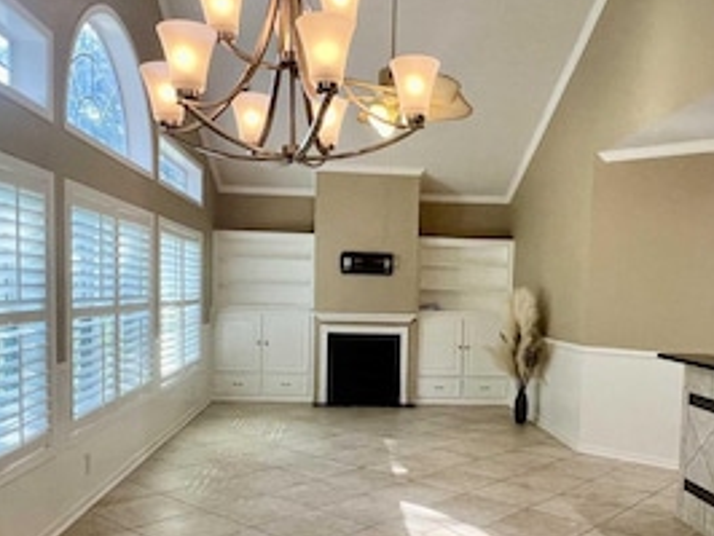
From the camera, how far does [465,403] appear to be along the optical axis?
25.6 ft

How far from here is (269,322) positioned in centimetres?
787

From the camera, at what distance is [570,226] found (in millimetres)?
6053

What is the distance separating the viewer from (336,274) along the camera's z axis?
7771 mm

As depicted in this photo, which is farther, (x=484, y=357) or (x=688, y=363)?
(x=484, y=357)

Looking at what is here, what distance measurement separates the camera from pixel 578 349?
5.66m

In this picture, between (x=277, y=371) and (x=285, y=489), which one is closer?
(x=285, y=489)

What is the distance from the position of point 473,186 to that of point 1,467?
6342 mm

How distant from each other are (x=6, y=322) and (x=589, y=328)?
14.7ft

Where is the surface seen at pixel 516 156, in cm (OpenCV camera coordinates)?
(193, -124, 751)

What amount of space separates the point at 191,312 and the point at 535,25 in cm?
434

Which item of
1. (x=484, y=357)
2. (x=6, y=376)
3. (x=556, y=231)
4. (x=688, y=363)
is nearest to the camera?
(x=6, y=376)

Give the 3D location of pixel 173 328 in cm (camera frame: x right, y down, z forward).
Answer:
(-170, 64, 610)

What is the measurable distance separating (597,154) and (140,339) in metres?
4.13

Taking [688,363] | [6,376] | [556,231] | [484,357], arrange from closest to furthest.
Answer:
[6,376] < [688,363] < [556,231] < [484,357]

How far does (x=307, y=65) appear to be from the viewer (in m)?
2.48

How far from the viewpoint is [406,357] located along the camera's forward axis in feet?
25.5

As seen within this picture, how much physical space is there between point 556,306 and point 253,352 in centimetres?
371

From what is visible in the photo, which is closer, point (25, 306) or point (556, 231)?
point (25, 306)

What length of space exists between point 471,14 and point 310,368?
4379 mm

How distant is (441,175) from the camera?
7.93m

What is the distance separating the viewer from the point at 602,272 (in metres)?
5.46

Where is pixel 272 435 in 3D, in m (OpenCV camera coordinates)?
(-0.79, 1.68, 6.04)
